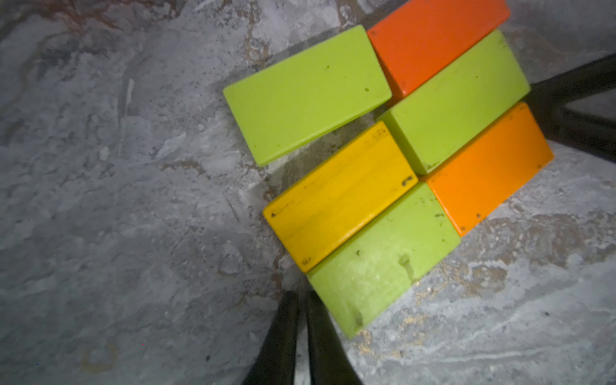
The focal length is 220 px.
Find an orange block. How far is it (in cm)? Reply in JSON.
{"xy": [486, 171], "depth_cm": 9.2}
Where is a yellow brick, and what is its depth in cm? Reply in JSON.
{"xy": [326, 207], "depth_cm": 8.4}
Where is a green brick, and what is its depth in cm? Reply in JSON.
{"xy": [469, 94], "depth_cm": 9.2}
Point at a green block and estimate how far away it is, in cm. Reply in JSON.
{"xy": [317, 90], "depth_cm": 8.4}
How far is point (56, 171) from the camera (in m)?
0.079
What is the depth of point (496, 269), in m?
0.101
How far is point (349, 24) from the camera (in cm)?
9.3
